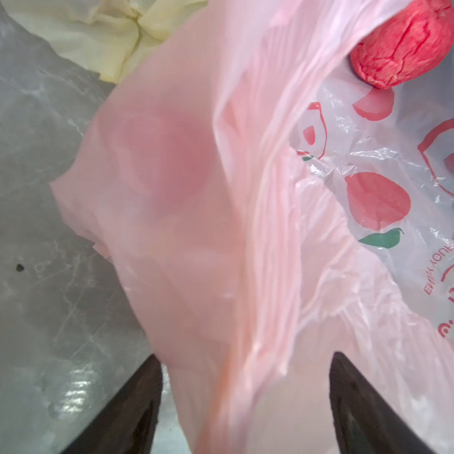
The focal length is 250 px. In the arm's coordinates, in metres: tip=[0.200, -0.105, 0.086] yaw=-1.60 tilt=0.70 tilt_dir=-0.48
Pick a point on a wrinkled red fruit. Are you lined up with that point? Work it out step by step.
Wrinkled red fruit: pixel (409, 44)
Going straight down, the gripper lands at: (210, 324)
Gap right in the image ≈ 0.134 m
Gap up in the image ≈ 0.185 m
Image right, in the arm's axes = (cos(yaw), sin(yaw)) = (cos(-1.60), sin(-1.60)) = (-0.029, -1.000)
Image up, in the arm's axes = (-sin(yaw), cos(yaw)) = (1.000, -0.029)
Move = gap right · image right + gap up · image up = 0.134 · (-0.029, -1.000) + 0.185 · (1.000, -0.029) = (0.181, -0.139) m
New position = tip + move = (0.200, -0.105) + (0.181, -0.139) = (0.381, -0.244) m
Distance to move = √(0.181² + (-0.139)²) = 0.228 m
Lined up (within 0.02 m)? 0.228 ≥ 0.02, so no
